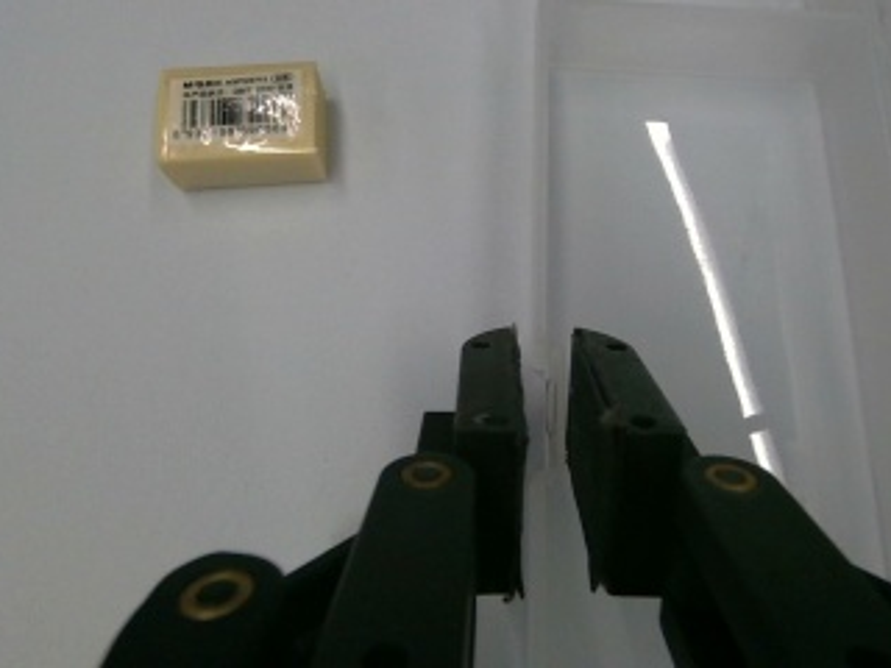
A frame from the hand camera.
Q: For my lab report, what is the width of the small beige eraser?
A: 0.024 m
